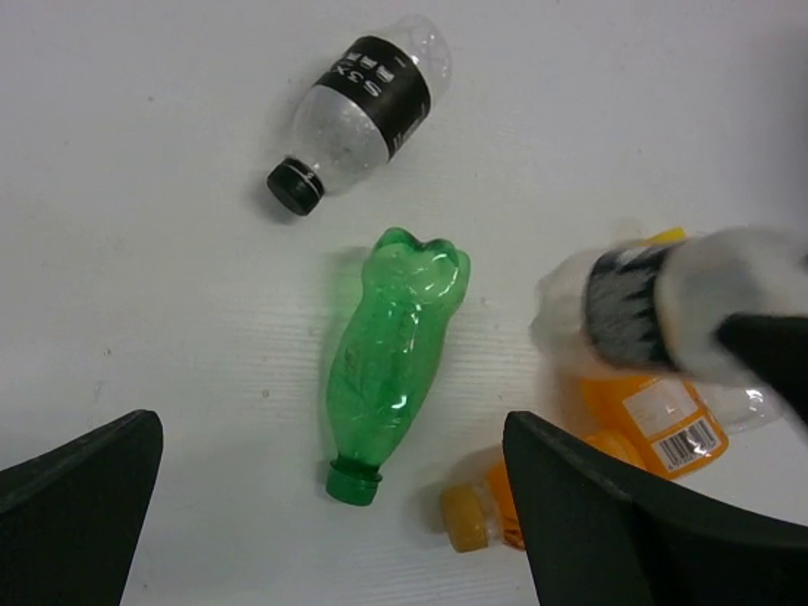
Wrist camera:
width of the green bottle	54 millimetres
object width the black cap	30 millimetres
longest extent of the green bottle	151 millimetres
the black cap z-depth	321 millimetres
